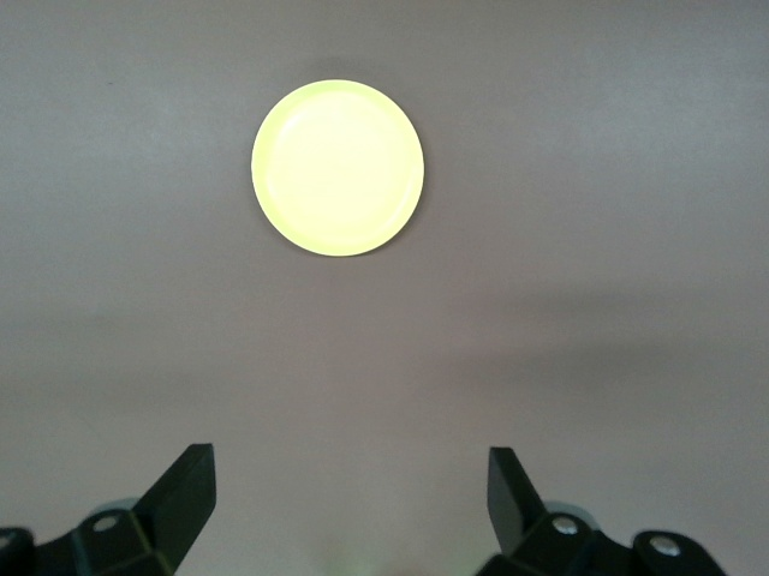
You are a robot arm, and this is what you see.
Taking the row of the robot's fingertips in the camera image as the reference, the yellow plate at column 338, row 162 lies above it.
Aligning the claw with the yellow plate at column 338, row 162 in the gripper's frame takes 4 cm to the left and 16 cm up.
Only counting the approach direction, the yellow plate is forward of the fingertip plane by 37 cm.
